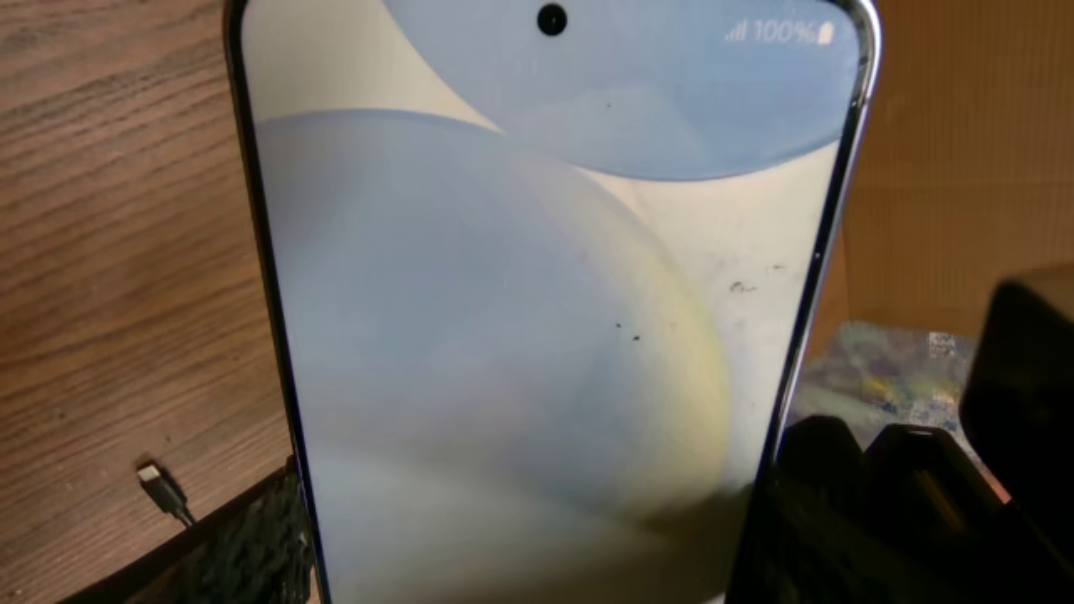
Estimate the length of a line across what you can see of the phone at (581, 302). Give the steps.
Actual span ≈ 7.5 cm
Edge pixels: (269, 302), (813, 302)
Span in the image = 813 − 269 = 544 px
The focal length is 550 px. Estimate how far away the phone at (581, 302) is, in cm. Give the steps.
Depth = focal length × actual span ÷ span in the image = 550 × 7.5 ÷ 544 = 7.6 cm
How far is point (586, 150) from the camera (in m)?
0.068
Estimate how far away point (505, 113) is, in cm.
6.7
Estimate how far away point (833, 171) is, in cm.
6.9
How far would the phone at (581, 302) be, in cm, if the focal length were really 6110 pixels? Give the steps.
Depth = focal length × actual span ÷ span in the image = 6110 × 7.5 ÷ 544 = 84.2 cm
